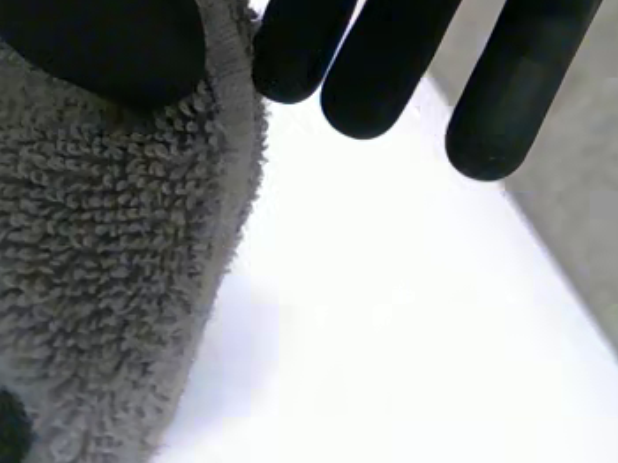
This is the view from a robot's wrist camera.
[request] The spot at x=403, y=207 is how far from the camera? Report lengths in mm. A rough figure will do.
[reply] 496 mm
[request] For the log: distance between the spot at x=391, y=250 and the spot at x=391, y=449? Report lengths in mm. A rough figure will do.
[reply] 139 mm
[request] how far the spot at x=403, y=207 from the spot at x=258, y=398
Report lengths in mm. A rough figure will do.
[reply] 232 mm
[request] The spot at x=484, y=333 is how far from the spot at x=239, y=283? Report lengths in mm. A rough figure will do.
[reply] 220 mm
[request] Would you say the spot at x=488, y=311 is behind the spot at x=239, y=283, depth-wise, from the camera's view? Yes or no?
[reply] Yes
[request] Which is closer: the spot at x=484, y=333, the spot at x=258, y=398?
[reply] The spot at x=258, y=398
[request] Give the depth of the spot at x=391, y=250 relative to the camera. Report lengths in mm. A rough figure will do.
[reply] 448 mm
